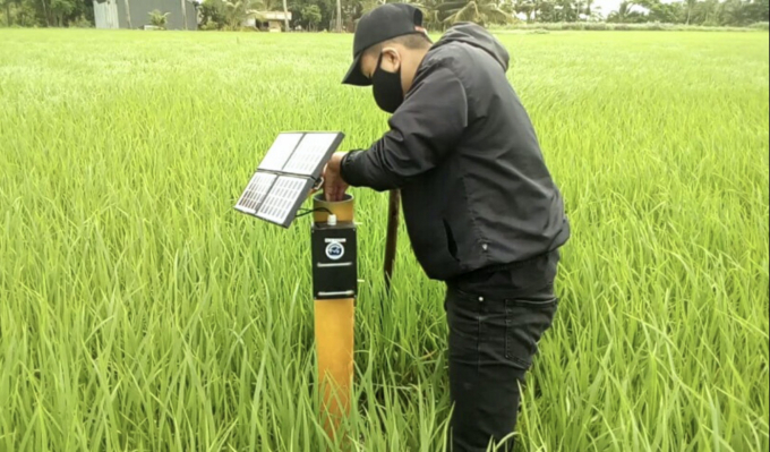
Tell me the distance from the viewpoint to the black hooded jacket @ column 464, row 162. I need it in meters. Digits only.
2.606
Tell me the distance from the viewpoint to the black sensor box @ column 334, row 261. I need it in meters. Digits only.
2.469
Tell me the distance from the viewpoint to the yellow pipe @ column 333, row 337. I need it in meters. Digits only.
2.546
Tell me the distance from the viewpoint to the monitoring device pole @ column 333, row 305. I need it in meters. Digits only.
2.514
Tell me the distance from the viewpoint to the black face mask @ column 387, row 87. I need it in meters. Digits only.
2.763
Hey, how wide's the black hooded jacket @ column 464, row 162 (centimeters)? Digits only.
52.3
